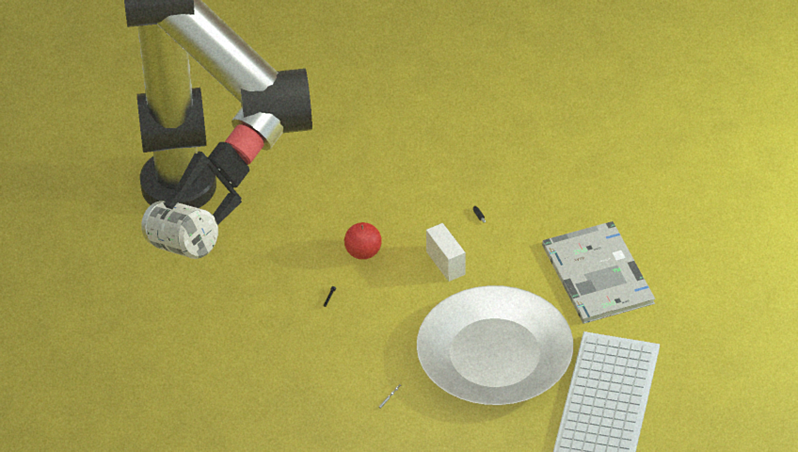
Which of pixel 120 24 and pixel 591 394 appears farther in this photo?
pixel 120 24

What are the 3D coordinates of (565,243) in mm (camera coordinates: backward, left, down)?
(-5009, -288, 30)

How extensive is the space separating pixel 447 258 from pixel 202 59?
1.862 ft

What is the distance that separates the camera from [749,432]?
4.733 m

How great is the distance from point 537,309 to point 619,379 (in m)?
0.205

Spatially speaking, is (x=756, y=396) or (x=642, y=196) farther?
(x=642, y=196)

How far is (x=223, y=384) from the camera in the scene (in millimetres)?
4824

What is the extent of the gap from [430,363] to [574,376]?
0.241 metres

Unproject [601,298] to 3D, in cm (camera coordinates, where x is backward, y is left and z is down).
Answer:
(-492.0, -34.5, 12.4)

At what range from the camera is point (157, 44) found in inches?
186.96

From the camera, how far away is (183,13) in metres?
4.663

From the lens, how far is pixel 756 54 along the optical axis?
5.340 meters

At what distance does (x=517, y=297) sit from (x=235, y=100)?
0.712 meters

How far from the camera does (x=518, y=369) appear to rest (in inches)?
190.12

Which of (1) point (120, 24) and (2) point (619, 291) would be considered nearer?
(2) point (619, 291)

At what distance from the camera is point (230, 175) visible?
470.4 cm

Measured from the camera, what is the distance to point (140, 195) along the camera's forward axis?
201.76 inches
